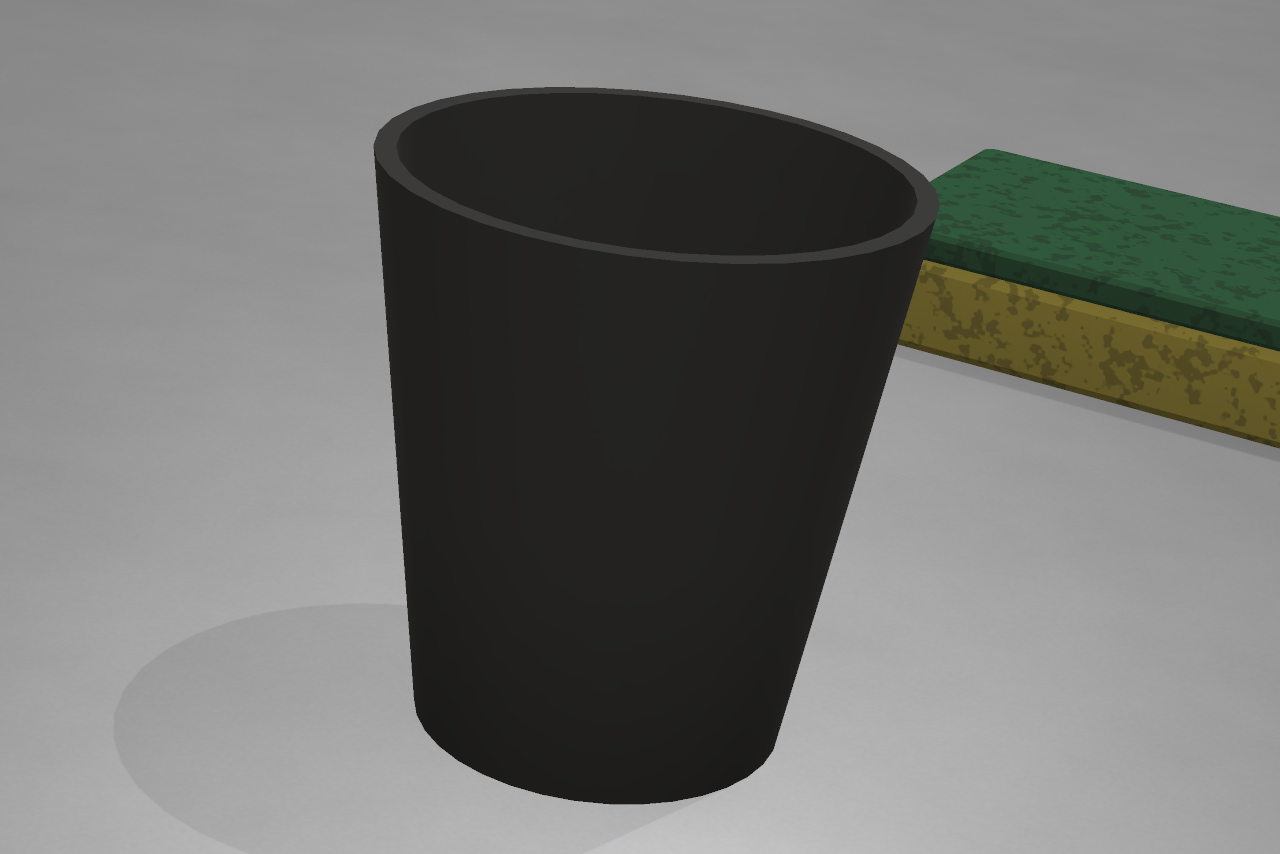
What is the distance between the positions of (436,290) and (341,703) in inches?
2.91

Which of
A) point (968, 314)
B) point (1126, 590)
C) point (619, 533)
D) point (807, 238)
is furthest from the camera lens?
point (968, 314)

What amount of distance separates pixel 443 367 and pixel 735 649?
2.18 inches

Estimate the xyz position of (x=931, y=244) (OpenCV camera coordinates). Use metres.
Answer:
(0.058, -0.036, 0.535)

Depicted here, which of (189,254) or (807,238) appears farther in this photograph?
(189,254)

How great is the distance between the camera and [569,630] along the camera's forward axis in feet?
1.16

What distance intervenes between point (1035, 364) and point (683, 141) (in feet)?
0.52

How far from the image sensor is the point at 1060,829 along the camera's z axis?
0.37 m

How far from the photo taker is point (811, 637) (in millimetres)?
420

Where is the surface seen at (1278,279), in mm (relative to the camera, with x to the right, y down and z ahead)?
(126, -29, 531)

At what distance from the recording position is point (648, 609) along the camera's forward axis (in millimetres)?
350

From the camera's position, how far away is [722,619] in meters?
0.35

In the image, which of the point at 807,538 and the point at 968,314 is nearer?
the point at 807,538

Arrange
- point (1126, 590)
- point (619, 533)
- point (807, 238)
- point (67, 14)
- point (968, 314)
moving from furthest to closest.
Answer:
point (67, 14) → point (968, 314) → point (1126, 590) → point (807, 238) → point (619, 533)

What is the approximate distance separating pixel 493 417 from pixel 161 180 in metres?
0.27

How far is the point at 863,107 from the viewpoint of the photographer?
2.344 ft

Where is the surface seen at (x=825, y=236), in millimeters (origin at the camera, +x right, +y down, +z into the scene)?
(27, -27, 384)

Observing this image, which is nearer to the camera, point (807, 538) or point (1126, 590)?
point (807, 538)

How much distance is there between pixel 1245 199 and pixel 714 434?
14.48 inches

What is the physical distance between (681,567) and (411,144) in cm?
7.0

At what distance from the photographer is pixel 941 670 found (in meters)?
0.41

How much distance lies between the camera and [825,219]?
1.260 feet

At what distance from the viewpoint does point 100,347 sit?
0.50m
